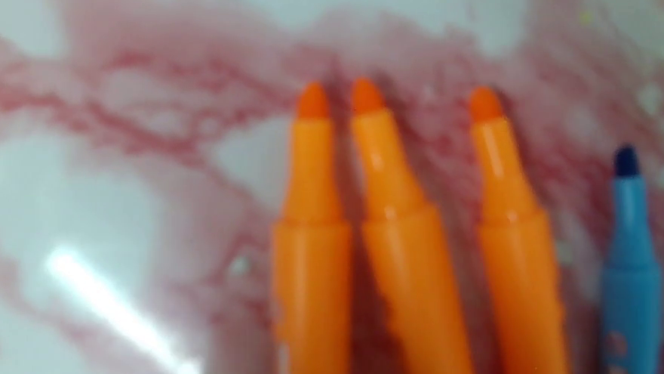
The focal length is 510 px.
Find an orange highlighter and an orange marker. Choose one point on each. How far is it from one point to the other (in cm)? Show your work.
Orange highlighter: pixel (403, 232), depth ≈ 9.2 cm
Orange marker: pixel (514, 232), depth ≈ 8.9 cm
Difference across the image ≈ 2.1 cm
Depth difference = 9.2 − 8.9 = 0.3 cm
Distance = √(difference across the image² + depth difference²) = √(2.1² + 0.3²) = 2.1 cm
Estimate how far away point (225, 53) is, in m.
0.100
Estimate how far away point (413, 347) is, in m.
0.094
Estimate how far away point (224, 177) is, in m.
0.104
